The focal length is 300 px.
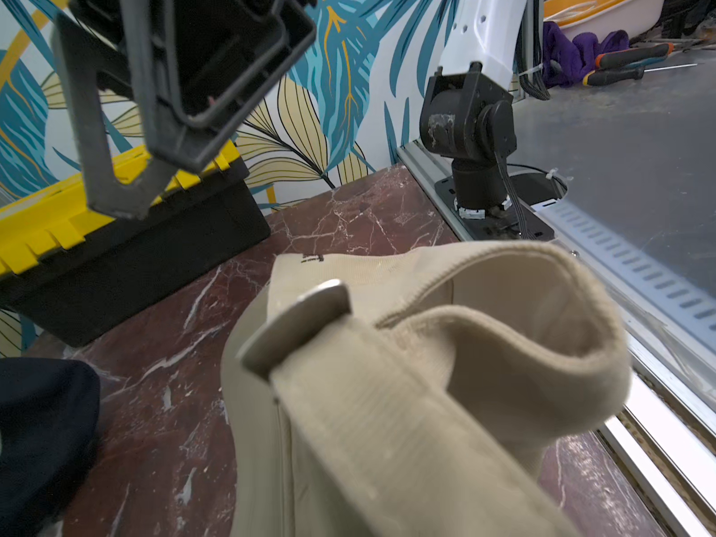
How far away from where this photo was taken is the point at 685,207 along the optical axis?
27.0cm

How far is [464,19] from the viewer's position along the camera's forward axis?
11.08 inches

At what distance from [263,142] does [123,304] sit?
35.0 centimetres

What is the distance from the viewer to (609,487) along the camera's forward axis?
16.3cm

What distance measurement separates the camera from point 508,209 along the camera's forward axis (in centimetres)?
35.1

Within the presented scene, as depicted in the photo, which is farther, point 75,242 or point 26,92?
point 26,92

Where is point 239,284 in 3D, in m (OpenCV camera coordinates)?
(-0.174, 0.023, 0.468)

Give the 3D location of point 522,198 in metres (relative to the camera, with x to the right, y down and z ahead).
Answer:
(0.213, -0.085, 0.372)

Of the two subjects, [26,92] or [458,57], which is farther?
[26,92]

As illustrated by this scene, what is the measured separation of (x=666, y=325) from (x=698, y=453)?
0.086 metres

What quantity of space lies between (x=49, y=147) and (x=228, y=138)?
70.3 cm

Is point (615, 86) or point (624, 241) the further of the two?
point (615, 86)

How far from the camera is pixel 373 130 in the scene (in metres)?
0.626

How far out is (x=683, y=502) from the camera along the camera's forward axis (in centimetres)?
14.8

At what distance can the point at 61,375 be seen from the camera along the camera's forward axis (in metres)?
0.330

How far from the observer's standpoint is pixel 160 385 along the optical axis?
36.5 cm

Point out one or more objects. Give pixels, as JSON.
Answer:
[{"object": "metal buckle", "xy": [297, 316]}]

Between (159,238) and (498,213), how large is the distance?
0.473 metres
